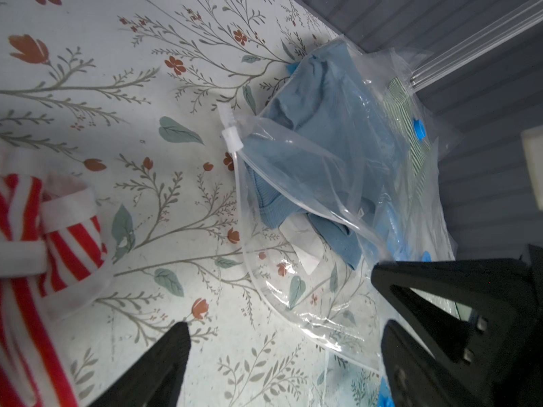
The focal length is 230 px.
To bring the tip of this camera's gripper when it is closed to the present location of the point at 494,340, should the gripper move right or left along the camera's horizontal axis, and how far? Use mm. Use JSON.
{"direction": "right", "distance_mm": 94}

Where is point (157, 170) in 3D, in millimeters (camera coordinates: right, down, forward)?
(-76, -21, 159)

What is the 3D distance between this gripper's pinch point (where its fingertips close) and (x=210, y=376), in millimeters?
92

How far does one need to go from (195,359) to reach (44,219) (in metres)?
0.109

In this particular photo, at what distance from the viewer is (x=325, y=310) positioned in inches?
9.04

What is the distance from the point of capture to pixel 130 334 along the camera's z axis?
132mm

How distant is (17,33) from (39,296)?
0.130 metres

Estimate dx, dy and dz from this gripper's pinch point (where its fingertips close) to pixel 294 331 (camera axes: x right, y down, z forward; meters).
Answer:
(0.015, 0.055, 0.105)

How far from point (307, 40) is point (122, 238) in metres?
0.328

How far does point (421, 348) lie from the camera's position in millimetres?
75

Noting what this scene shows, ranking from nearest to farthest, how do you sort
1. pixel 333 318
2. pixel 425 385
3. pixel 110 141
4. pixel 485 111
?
pixel 425 385 < pixel 110 141 < pixel 333 318 < pixel 485 111

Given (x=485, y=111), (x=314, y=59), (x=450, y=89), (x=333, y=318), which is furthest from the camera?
(x=450, y=89)

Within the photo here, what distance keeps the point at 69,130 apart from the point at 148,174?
44 millimetres

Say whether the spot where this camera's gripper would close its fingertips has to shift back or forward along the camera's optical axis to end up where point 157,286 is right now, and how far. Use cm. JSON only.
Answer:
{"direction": "forward", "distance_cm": 5.0}

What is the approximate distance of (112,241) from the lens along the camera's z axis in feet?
0.448

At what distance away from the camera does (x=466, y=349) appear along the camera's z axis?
110mm

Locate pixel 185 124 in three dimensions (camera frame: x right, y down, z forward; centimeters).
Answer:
(-6.5, -5.6, 17.9)

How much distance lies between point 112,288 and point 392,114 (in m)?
0.441

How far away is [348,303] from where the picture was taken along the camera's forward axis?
25.5 cm

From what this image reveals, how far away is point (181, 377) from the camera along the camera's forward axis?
91 millimetres

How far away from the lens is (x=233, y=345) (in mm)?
166

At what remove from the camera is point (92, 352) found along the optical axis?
0.122 m

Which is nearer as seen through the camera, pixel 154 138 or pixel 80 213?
pixel 80 213

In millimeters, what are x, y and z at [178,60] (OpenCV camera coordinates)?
(-73, -107, 187)

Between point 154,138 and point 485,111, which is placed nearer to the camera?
point 154,138

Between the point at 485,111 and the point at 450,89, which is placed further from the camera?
the point at 450,89

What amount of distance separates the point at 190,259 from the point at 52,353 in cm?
7.3
